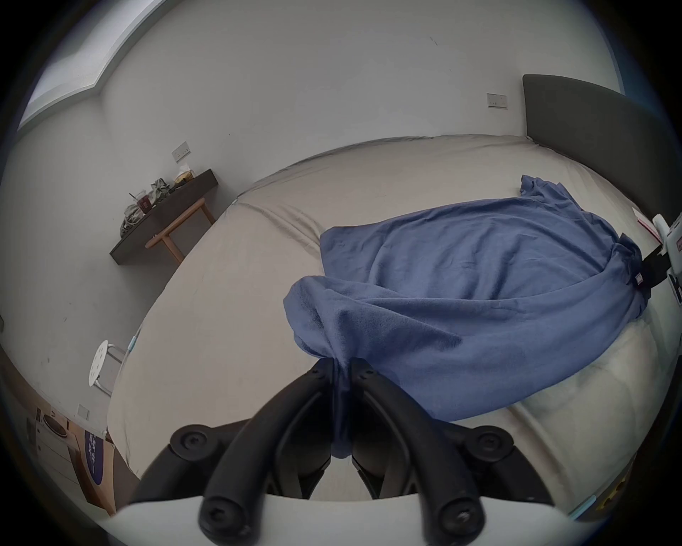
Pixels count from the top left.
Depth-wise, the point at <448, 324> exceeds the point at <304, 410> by 11 centimetres.
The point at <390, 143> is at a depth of 99 centimetres.
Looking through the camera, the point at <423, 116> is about 91 centimetres away.
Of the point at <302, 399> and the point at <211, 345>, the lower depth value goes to the point at <302, 399>.
